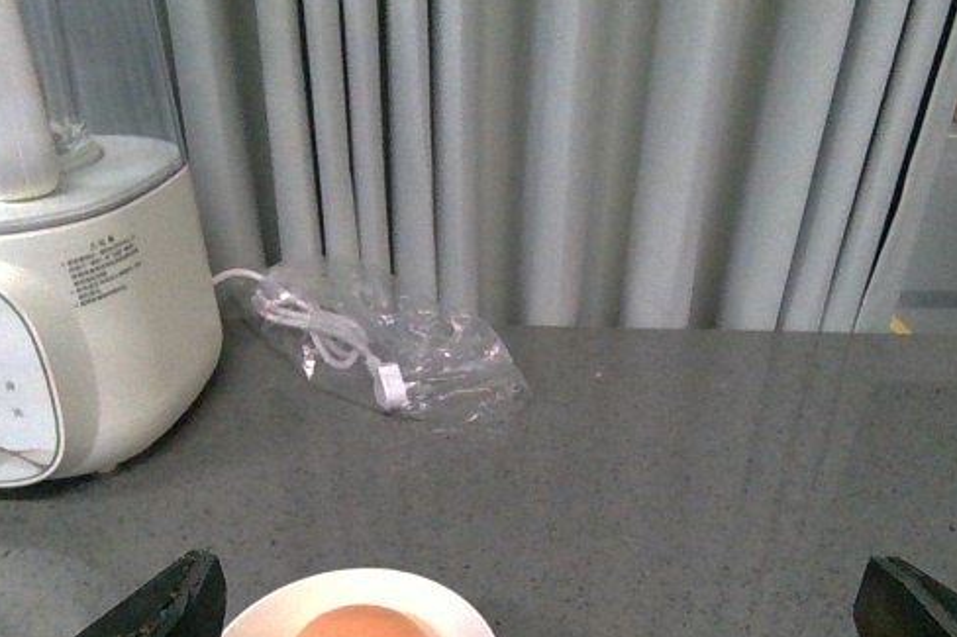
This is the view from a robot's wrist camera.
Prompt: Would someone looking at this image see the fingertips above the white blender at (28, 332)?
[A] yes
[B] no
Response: B

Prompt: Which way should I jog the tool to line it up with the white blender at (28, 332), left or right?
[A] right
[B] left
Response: B

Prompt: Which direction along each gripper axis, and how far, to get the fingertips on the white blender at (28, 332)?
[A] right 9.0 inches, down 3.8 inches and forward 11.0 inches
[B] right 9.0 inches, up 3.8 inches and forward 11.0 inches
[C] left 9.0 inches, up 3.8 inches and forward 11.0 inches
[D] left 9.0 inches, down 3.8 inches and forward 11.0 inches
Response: D

